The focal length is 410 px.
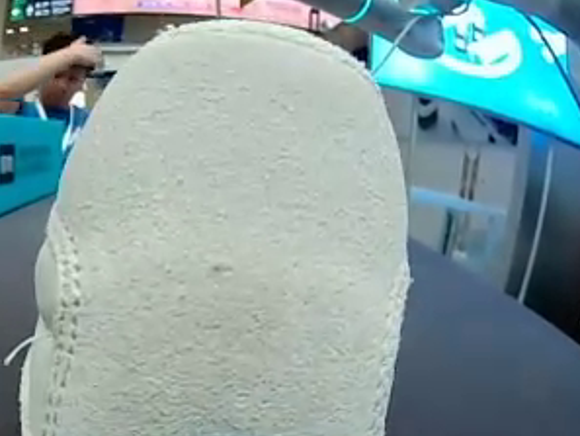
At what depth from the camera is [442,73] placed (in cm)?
148.4

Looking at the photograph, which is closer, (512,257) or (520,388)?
(520,388)

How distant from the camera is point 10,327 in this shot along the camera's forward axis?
0.604 ft

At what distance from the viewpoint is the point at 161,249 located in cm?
4.9

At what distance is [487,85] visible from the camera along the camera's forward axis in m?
1.460

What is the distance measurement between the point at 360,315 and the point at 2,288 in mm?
274

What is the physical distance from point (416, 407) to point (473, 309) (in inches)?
8.61

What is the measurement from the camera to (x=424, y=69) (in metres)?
1.491

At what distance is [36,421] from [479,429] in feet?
0.657

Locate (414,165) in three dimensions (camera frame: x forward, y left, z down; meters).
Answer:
(4.629, -1.460, -0.639)

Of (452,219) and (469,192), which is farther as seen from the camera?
(469,192)

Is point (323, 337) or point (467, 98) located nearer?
point (323, 337)

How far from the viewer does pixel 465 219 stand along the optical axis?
3.156 metres

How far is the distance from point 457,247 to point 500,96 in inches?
75.13

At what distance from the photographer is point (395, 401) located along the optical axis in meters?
0.189

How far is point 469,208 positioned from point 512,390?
2571 millimetres

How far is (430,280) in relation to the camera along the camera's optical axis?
45.1 cm

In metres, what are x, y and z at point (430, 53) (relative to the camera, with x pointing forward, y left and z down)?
(0.809, -0.317, -0.356)

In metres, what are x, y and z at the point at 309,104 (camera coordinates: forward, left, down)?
(0.051, -0.003, -0.014)

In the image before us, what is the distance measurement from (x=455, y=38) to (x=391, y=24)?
937 mm

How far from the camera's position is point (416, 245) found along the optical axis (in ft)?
2.115

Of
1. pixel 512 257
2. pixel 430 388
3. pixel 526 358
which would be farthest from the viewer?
pixel 512 257

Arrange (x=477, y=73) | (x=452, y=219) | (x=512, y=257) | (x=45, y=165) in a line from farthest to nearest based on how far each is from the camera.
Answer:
(x=452, y=219) → (x=512, y=257) → (x=477, y=73) → (x=45, y=165)
